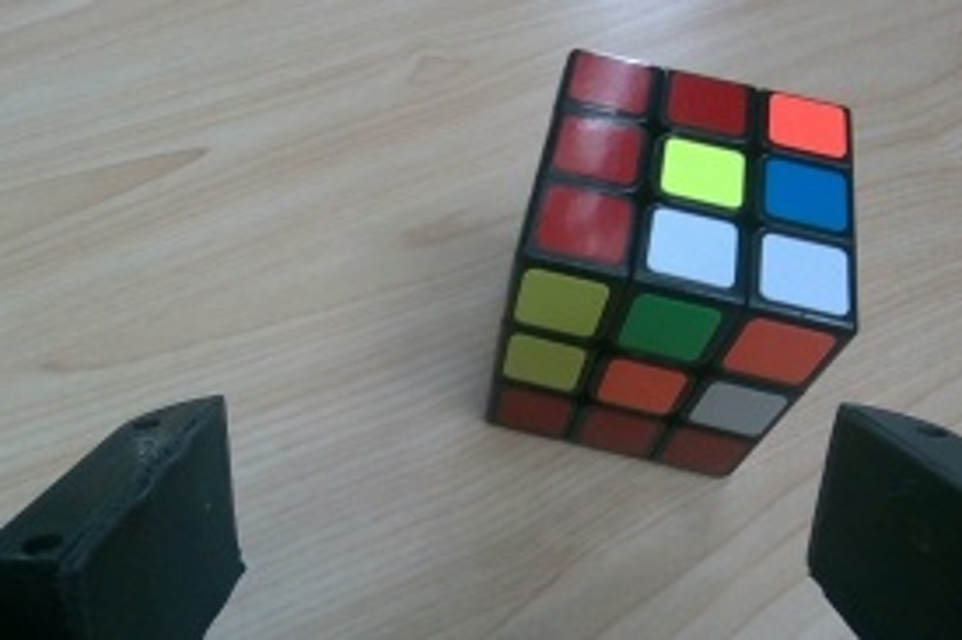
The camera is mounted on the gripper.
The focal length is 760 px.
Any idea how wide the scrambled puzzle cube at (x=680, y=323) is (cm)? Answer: Somewhere near 5.4 cm.
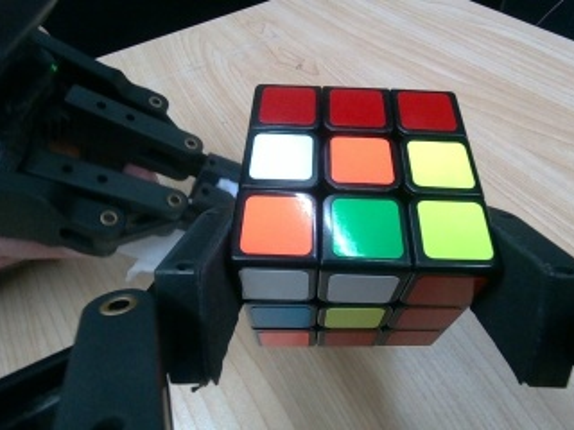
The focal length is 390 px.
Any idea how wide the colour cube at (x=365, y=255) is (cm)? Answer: Somewhere near 4.9 cm.
